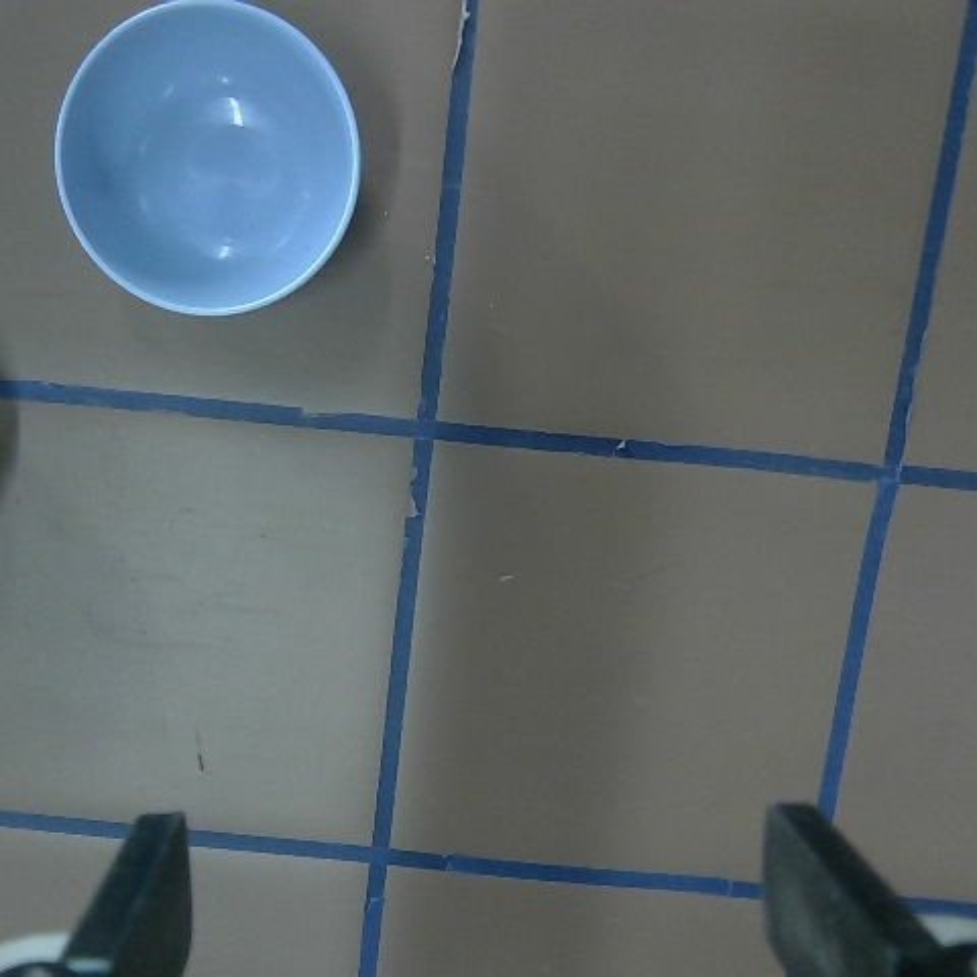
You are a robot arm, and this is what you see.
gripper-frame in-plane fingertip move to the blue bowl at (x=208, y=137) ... left: 105 millimeters, up: 194 millimeters
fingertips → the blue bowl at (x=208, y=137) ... 387 millimeters
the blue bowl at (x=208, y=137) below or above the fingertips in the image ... above
